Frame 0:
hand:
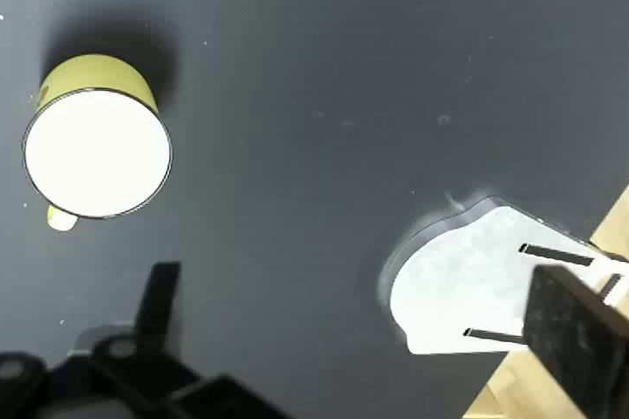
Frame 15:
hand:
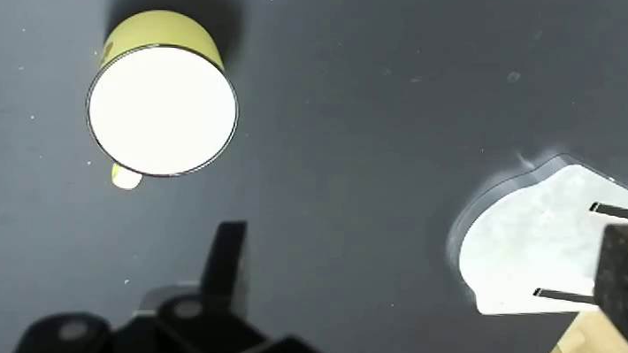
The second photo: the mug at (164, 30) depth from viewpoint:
424 mm
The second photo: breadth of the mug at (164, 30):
92 mm
